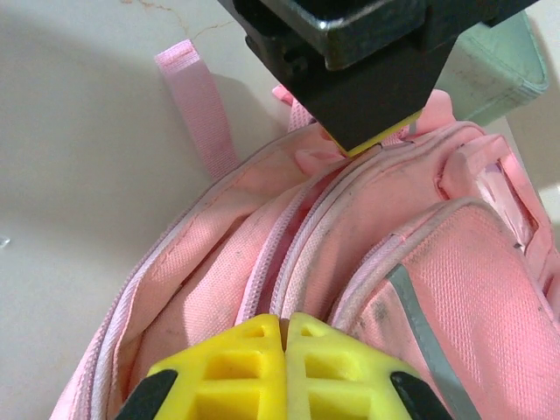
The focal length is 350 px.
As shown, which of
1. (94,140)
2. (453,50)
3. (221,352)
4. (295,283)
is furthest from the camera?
(453,50)

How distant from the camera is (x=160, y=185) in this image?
0.184m

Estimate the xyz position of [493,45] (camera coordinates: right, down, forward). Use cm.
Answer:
(18.2, -13.9, 28.9)

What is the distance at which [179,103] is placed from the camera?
8.20 inches

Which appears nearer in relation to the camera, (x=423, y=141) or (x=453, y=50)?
(x=423, y=141)

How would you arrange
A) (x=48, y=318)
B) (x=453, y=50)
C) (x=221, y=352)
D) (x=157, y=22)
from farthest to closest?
1. (x=453, y=50)
2. (x=157, y=22)
3. (x=48, y=318)
4. (x=221, y=352)

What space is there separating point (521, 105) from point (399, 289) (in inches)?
12.11

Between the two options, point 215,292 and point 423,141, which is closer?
point 215,292

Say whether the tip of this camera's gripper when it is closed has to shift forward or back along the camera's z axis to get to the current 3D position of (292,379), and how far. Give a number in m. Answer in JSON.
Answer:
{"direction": "back", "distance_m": 0.032}

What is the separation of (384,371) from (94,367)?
0.304 ft

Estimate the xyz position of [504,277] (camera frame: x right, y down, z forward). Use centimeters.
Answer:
(9.6, 2.9, 14.5)

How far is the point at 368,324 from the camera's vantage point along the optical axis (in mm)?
109

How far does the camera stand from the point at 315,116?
107mm

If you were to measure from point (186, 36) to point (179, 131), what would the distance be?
0.076 metres

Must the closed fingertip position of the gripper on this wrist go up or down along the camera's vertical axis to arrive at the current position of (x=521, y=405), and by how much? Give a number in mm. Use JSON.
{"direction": "down", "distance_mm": 42}

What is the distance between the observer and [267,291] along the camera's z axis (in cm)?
11.9

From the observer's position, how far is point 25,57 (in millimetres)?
172

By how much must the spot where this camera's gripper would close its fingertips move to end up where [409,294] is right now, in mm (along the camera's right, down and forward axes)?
(44, -5, 23)

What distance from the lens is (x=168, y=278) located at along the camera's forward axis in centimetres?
13.2

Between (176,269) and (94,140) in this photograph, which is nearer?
(176,269)

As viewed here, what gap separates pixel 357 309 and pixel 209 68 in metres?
0.189

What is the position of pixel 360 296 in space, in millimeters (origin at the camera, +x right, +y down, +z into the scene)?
(26, 28, 111)

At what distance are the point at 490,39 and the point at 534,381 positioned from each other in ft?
0.902

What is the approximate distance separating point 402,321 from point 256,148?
0.147 meters

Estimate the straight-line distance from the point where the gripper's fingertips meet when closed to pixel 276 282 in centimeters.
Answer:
2.8

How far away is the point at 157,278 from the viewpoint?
5.10 inches

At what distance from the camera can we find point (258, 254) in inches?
5.29
